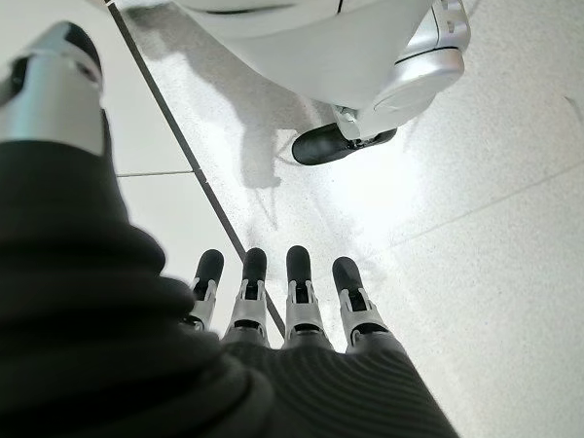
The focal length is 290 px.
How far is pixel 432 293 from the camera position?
1.962 ft

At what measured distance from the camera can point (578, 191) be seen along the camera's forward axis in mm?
554

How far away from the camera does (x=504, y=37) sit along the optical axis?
0.528 meters

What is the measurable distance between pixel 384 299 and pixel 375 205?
0.190m

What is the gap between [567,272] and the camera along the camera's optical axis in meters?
0.575

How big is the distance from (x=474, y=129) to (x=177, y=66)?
1.849 ft

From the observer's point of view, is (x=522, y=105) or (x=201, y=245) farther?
(x=522, y=105)

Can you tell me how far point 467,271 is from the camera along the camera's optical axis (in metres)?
0.588

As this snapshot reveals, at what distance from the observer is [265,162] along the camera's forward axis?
575 millimetres

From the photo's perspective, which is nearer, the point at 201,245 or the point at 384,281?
the point at 201,245

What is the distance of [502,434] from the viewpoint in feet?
2.057

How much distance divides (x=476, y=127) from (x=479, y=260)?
0.795ft

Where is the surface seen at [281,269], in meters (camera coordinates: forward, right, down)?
(0.605, -0.022, 0.105)

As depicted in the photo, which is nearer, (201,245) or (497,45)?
(201,245)

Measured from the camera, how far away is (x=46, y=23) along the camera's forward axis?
285mm

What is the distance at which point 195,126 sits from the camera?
568 mm

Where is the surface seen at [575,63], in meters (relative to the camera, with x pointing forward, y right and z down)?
(0.526, 0.480, -0.264)

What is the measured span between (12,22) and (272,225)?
18.10 inches

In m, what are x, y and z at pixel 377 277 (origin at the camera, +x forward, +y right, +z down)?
(0.599, 0.167, 0.117)

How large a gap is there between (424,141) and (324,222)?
0.759 ft

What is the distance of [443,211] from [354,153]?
7.72 inches
